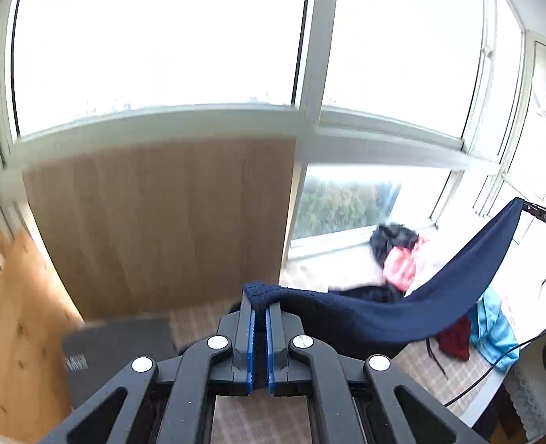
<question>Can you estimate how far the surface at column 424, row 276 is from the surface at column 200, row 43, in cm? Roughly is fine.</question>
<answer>80 centimeters</answer>
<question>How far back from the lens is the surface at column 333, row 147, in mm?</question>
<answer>531 millimeters</answer>
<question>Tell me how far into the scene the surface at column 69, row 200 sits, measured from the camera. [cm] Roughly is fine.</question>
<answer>35 centimeters</answer>
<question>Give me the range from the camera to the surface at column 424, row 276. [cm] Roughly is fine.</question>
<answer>61 centimeters</answer>
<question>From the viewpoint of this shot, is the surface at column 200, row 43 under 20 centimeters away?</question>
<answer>no</answer>
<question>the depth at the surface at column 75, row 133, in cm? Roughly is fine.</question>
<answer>32 centimeters</answer>
